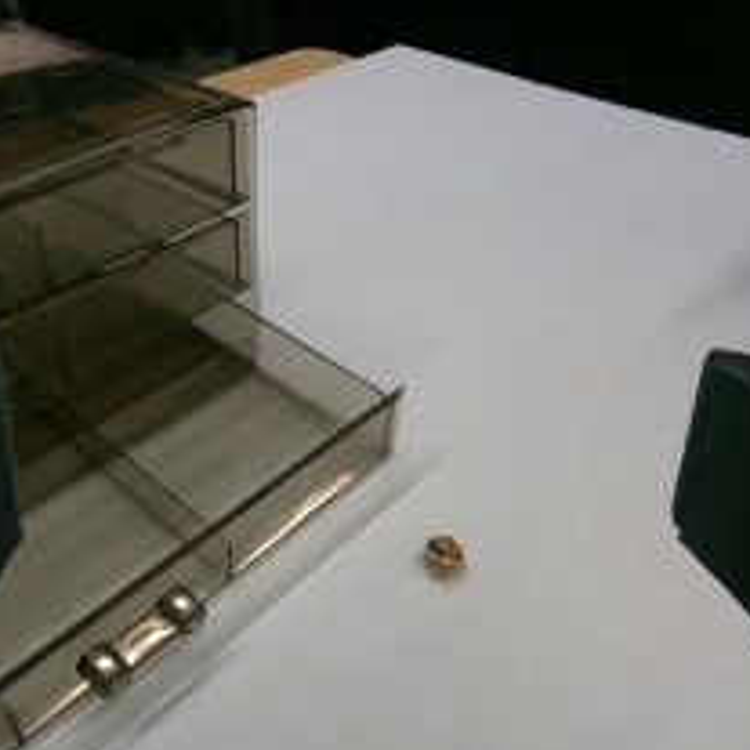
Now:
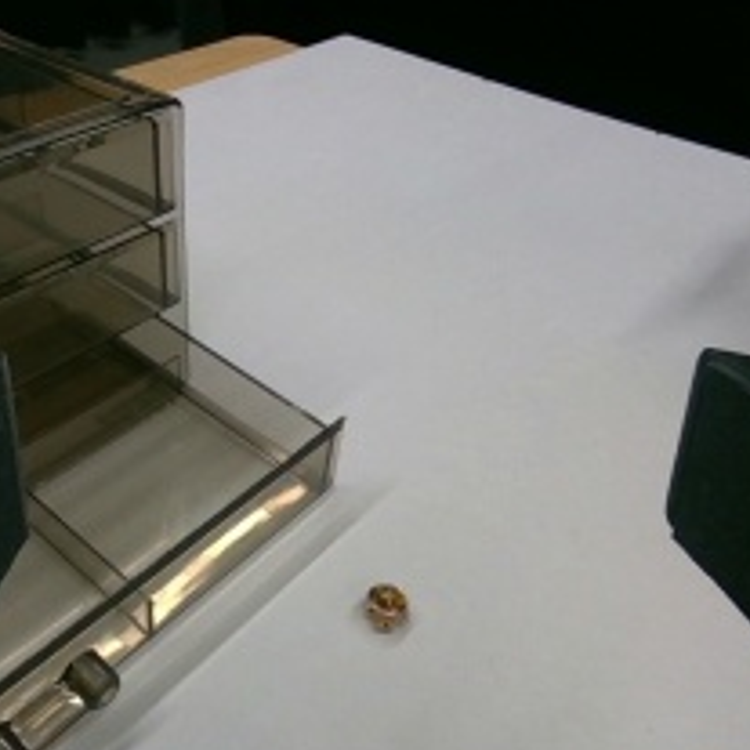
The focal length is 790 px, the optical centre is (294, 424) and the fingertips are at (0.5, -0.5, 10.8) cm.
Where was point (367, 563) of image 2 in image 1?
[427, 518]
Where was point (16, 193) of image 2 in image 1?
[99, 192]
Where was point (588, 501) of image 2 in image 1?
[636, 466]
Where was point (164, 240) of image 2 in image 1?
[239, 229]
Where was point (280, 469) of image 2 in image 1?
[339, 435]
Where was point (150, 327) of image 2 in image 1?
[221, 311]
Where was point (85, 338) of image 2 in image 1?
[159, 323]
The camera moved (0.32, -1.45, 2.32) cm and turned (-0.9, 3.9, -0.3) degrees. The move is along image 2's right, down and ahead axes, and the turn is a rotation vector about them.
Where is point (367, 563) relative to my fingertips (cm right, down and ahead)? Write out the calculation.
Same point in image 1: (427, 518)
Lens distortion: small
Corrected for the turn = (427, 518) rotated by (0.9, -3.9, 0.3) degrees = (372, 505)
Shift in y = 505 - 563 = -58 px
Pixels from centre = 505 - 424 = 81 px
Depth = (focal length * move down - pixels from centre * move ahead) / shift = (790 * (-1.45) - 81 * 2.32) / (-58) = (-1145.5 - 187.92) / (-58) = -1333.42 / (-58) = 23.0 cm
Right of the camera = (x - centre x) * depth / focal length = (367 - 294) * 23.0 / 790 = 2.1 cm
Down from the camera = (y - centre y) * depth / focal length = (563 - 424) * 23.0 / 790 = 4.0 cm
Offset = (right, down, depth) - fingertips = (2.1, 4.0, 23.0) - (0.5, -0.5, 10.8) = (1.6, 4.5, 12.2) cm
Between the fingers? no
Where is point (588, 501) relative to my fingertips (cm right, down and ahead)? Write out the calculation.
Same point in image 1: (636, 466)
Lens distortion: small
Corrected for the turn = (636, 466) rotated by (0.9, -3.9, 0.3) degrees = (573, 454)
Shift in y = 454 - 501 = -47 px
Pixels from centre = 454 - 424 = 30 px
Depth = (focal length * move down - pixels from centre * move ahead) / shift = (790 * (-1.45) - 30 * 2.32) / (-47) = (-1145.5 - 69.6) / (-47) = -1215.1 / (-47) = 25.9 cm
Right of the camera = (x - centre x) * depth / focal length = (588 - 294) * 25.9 / 790 = 9.6 cm
Down from the camera = (y - centre y) * depth / focal length = (501 - 424) * 25.9 / 790 = 2.5 cm
Offset = (right, down, depth) - fingertips = (9.6, 2.5, 25.9) - (0.5, -0.5, 10.8) = (9.1, 3.0, 15.1) cm
Between the fingers? no
